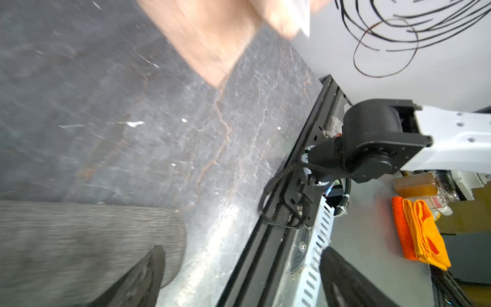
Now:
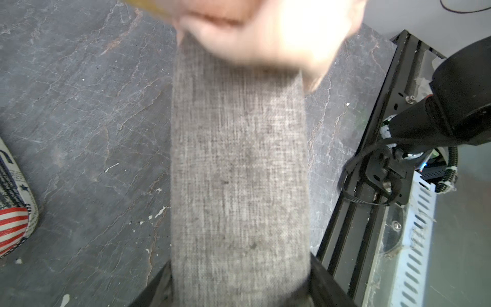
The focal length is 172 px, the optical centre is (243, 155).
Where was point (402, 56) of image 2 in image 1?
[325, 96]
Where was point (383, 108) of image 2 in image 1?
[306, 138]
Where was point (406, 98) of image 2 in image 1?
[324, 132]
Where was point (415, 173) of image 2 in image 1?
[322, 197]
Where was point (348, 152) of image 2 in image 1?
[273, 173]
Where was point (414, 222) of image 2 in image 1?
[316, 242]
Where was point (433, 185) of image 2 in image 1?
[333, 208]
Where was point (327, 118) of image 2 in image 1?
[259, 138]
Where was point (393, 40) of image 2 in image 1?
[321, 80]
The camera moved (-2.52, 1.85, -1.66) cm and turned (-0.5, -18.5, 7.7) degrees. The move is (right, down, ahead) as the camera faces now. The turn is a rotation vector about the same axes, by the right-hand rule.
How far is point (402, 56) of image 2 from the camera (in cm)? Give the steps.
In image 1: (325, 96)
Lens distortion: small, but non-square pixels can throw off triangulation
Depth ≈ 37.6 cm
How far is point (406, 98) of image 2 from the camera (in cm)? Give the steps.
In image 1: (324, 132)
Lens distortion: small
Without the rotation = (324, 132) rotated by (0.5, 18.5, -7.7) degrees = (402, 107)
Parallax in y = 107 - 98 = 9 px, too small to triangulate
Depth ≈ 31.7 cm
